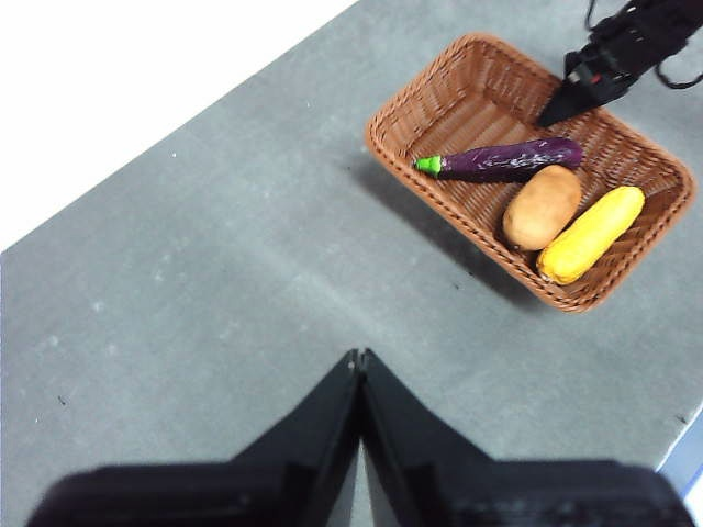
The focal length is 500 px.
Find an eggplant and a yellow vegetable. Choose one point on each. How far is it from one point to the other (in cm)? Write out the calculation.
Eggplant: at (505, 159), depth ≈ 57.2 cm
Yellow vegetable: at (590, 232), depth ≈ 51.5 cm
Difference across the image ≈ 11.2 cm
Depth difference = 57.2 - 51.5 = 5.7 cm
Straight-line distance = sqrt(difference across the image^2 + depth difference^2) = sqrt(11.2^2 + 5.7^2) = 12.6 cm
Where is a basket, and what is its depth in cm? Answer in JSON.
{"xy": [461, 98], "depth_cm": 66.5}
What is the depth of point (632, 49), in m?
0.472
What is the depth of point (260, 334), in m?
0.589
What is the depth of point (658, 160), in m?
0.529
